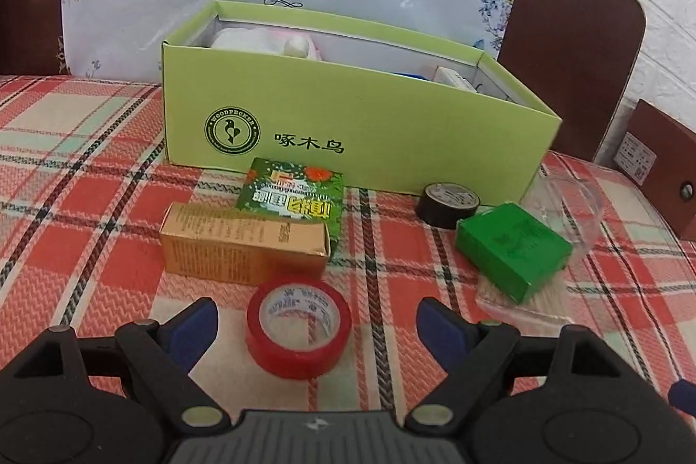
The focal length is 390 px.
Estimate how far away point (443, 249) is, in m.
0.245
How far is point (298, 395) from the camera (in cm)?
15.4
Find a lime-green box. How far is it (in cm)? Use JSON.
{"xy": [343, 114], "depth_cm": 23.9}
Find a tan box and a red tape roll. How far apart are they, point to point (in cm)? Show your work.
Tan box: at (223, 244), depth: about 17.8 cm
Red tape roll: at (291, 296), depth: about 18.0 cm
Offset in the image plane: about 4.0 cm
Depth offset = 18.0 - 17.8 = 0.2 cm
Straight-line distance = sqrt(offset in the image plane^2 + depth offset^2) = sqrt(4.0^2 + 0.2^2) = 4.0 cm
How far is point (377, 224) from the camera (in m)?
0.250
